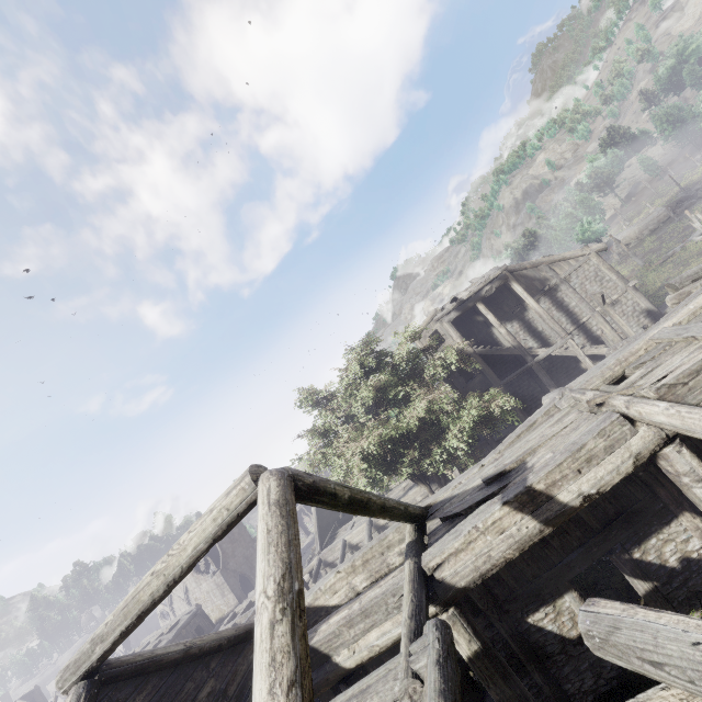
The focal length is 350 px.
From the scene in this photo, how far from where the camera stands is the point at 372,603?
258 inches

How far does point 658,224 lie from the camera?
4819 cm

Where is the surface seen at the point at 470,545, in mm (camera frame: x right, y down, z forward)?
(2111, 3454, 6227)

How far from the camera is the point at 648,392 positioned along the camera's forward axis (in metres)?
5.90

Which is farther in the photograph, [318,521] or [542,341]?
[318,521]

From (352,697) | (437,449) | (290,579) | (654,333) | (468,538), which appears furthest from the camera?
(437,449)

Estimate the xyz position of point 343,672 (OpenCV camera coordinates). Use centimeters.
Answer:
(-13, 604, 658)

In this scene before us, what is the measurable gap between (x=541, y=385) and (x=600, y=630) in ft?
72.3

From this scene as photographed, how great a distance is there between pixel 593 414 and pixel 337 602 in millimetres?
7673

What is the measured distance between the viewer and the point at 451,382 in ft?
71.9

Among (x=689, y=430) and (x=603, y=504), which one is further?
(x=603, y=504)

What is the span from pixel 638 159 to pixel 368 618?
107280 millimetres

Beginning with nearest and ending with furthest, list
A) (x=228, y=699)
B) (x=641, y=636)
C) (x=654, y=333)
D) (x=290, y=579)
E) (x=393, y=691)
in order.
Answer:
(x=641, y=636) → (x=290, y=579) → (x=393, y=691) → (x=228, y=699) → (x=654, y=333)

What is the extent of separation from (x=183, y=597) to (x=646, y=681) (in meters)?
55.2

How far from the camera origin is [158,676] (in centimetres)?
626

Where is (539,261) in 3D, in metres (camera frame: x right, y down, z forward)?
(12.10, -5.75, 22.58)

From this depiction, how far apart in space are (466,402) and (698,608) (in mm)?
8346

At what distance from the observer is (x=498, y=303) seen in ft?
76.3

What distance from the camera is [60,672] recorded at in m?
5.60

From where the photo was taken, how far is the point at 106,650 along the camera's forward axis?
5.36 meters

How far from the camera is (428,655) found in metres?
4.36

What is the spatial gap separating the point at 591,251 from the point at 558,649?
68.6 ft

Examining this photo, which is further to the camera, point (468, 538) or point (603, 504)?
point (603, 504)
